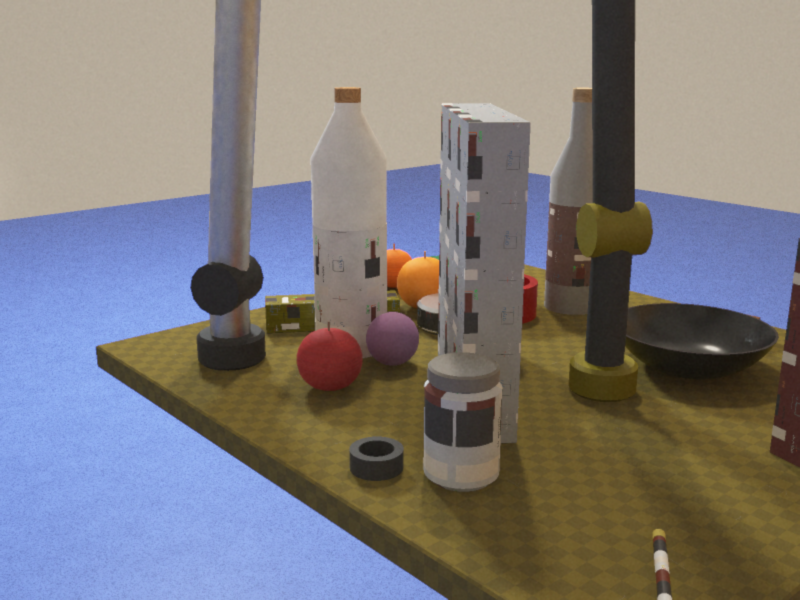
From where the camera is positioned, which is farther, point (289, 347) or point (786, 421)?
point (289, 347)

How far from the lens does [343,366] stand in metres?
0.919

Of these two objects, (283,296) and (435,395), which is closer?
(435,395)

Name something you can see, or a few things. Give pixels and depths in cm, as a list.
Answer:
- jar (462, 421): 71.7 cm

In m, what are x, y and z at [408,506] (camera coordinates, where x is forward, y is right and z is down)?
(0.719, 0.007, 0.169)

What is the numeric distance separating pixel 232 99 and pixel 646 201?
498.0 cm

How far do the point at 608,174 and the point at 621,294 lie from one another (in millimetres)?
124

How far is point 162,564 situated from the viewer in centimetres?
176.8

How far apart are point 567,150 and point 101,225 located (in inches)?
163.40

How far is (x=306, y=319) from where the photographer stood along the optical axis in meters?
1.132

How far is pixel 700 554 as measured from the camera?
25.70 inches

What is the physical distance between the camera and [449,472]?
73.3 centimetres

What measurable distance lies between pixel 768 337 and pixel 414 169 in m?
5.965

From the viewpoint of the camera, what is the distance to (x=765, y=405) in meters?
0.914

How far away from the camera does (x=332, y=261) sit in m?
1.012

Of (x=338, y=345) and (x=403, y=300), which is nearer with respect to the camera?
(x=338, y=345)

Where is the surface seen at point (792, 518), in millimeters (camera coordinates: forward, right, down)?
(701, 314, 175)

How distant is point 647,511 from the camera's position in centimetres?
71.1
